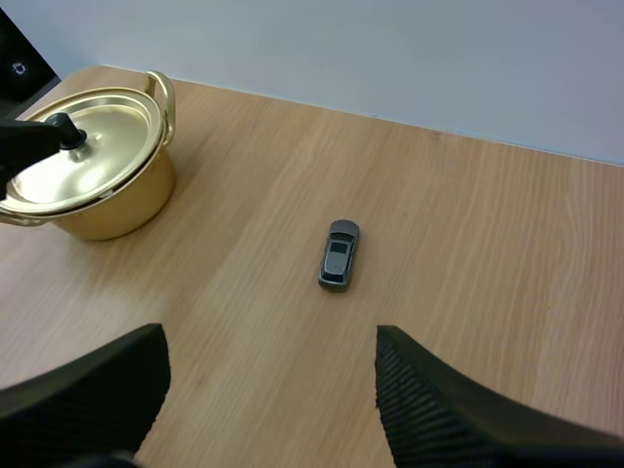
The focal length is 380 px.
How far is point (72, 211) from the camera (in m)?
0.321
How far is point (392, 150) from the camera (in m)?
0.405
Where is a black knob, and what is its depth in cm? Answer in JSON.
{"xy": [72, 136], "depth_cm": 34.0}
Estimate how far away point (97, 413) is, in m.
0.080
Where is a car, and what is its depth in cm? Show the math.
Location: (336, 263)
Endpoints: (325, 251), (353, 257)
Apparent size = sqrt((353 - 325)**2 + (257 - 251)**2) = 29 px
Real size ~ 2.4 cm
Depth = focal length * real size / apparent size = 380 * 2.4 / 29 = 31.4 cm
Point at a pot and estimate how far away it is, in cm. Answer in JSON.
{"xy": [109, 179], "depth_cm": 32.9}
